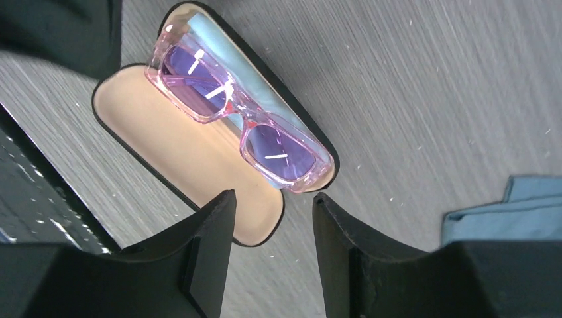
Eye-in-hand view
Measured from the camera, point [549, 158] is 26.2 cm away.
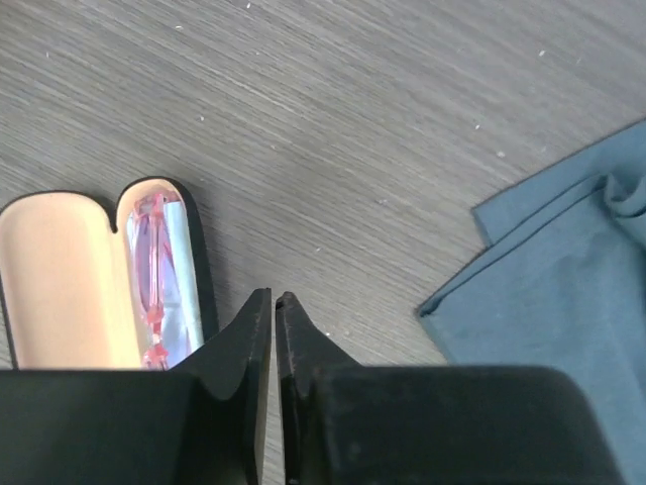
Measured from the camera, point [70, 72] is 23.9 cm away.
